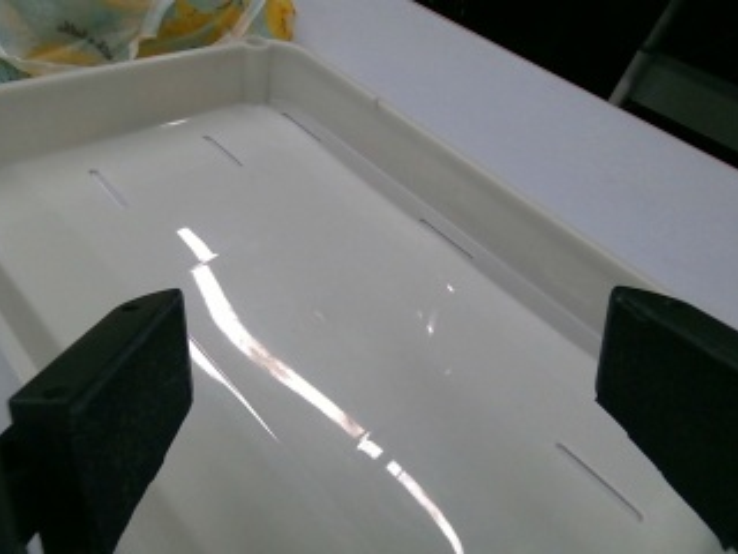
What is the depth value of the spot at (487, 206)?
255 millimetres

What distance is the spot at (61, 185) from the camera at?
228 millimetres

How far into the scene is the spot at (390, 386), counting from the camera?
197 millimetres

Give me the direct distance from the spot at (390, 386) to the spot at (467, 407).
31 millimetres

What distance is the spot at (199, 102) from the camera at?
284 millimetres

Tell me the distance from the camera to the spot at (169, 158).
259 millimetres

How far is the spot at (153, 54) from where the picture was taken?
280 millimetres

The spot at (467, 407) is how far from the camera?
199 millimetres

